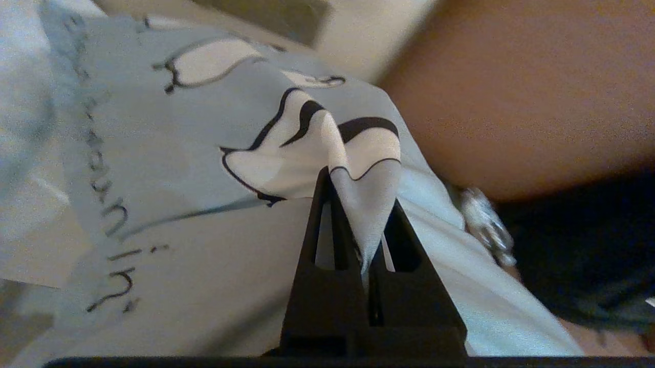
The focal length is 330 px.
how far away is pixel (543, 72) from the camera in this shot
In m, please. approx. 0.524 m
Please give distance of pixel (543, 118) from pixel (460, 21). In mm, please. approx. 244 mm
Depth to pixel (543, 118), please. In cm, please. approx. 59.0 cm
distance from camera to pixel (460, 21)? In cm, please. approx. 49.7 cm
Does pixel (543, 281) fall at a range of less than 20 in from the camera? no
